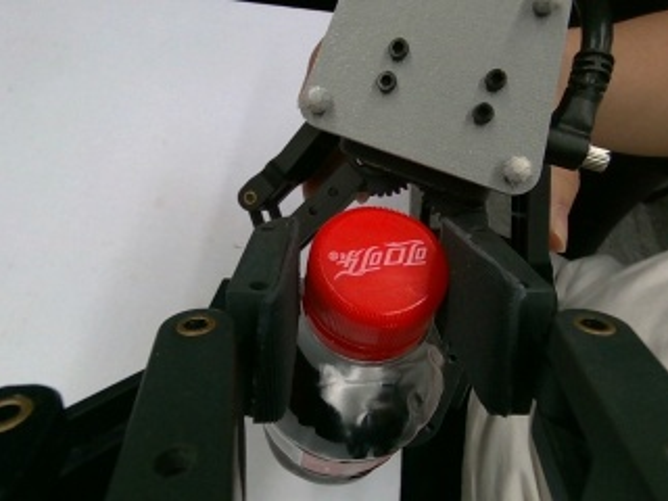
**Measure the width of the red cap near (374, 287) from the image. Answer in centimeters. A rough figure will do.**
3 cm

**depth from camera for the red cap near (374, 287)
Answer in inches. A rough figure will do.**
4 in

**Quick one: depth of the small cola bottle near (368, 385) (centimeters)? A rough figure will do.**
11 cm

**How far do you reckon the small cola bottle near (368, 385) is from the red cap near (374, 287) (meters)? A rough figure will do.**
0.03 m

